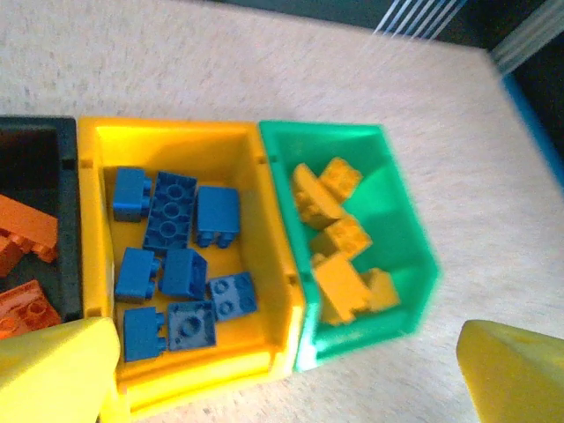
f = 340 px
Seen from the camera, the green bin @ (414, 264) lies at a depth of 0.277 m.
The range from the camera to the spot at (140, 144) is 0.236 m.
The actual distance between the yellow bin @ (211, 145) and the green bin @ (414, 264) is close to 0.185 m.
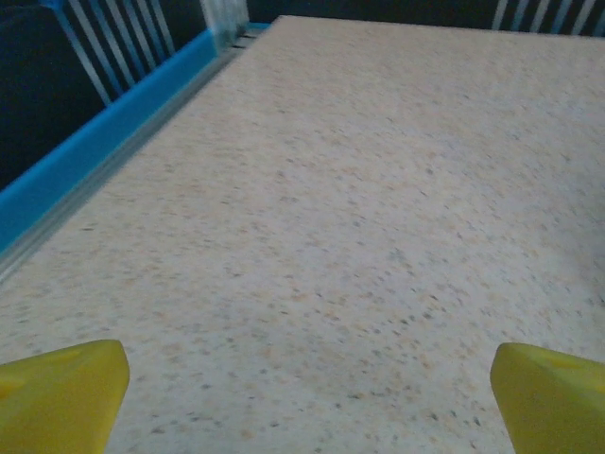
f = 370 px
Seen from the camera, the spot at (498, 235) lies at a depth of 0.213 m.
The range from the camera to the blue edge rail @ (95, 156) is 0.360 m.
The actual distance between the blue edge rail @ (95, 156) and the spot at (425, 56) is close to 0.341 m.
